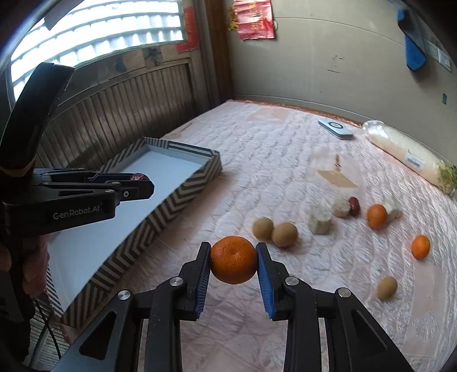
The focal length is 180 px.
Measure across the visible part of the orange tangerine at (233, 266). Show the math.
Real span ~ 3.1 cm
Edge pixels: (233, 235), (233, 284)
Span in pixels = 284 - 235 = 49 px
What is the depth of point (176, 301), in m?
0.066
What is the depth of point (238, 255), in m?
0.102
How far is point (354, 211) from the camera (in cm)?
18.9
